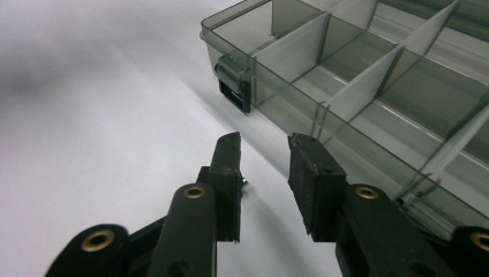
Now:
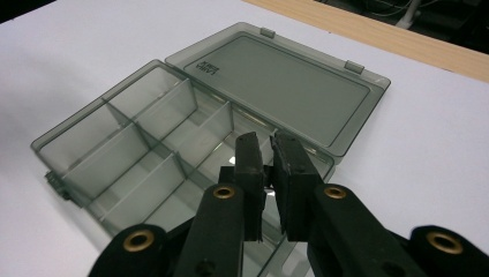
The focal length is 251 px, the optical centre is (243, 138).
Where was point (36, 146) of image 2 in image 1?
[209, 24]
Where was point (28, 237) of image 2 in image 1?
[180, 136]
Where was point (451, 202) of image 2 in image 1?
out of view
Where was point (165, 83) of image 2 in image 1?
out of view
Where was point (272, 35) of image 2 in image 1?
out of view
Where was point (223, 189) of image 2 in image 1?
on the gripper
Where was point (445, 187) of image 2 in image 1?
out of view
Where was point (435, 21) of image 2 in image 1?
out of view
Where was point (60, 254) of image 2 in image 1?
hidden
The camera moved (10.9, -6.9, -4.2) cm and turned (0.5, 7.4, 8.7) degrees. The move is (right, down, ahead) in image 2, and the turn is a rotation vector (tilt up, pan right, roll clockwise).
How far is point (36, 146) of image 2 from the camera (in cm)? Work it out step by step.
Match in image 1: (209, 24)
Lens distortion: small
Corrected for the turn = (209, 24) rotated by (-0.5, -7.4, -8.7) degrees = (158, 32)
Shift in x = 158 - 36 = 122 px
Pixels from centre = 158 - 243 = -85 px
Depth = (focal length * move right - pixels from centre * move ahead) / shift = (251 * 10.9 - (-85) * (-4.2)) / 122 = (2735.9 - 357) / 122 = 2378.9 / 122 = 19.5 cm
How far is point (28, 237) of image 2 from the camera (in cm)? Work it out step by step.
Match in image 1: (180, 136)
Lens distortion: small
Corrected for the turn = (180, 136) rotated by (-0.5, -7.4, -8.7) degrees = (145, 151)
Shift in x = 145 - 28 = 117 px
Pixels from centre = 145 - 243 = -98 px
Depth = (focal length * move right - pixels from centre * move ahead) / shift = (251 * 10.9 - (-98) * (-4.2)) / 117 = (2735.9 - 411.6) / 117 = 2324.3 / 117 = 19.9 cm
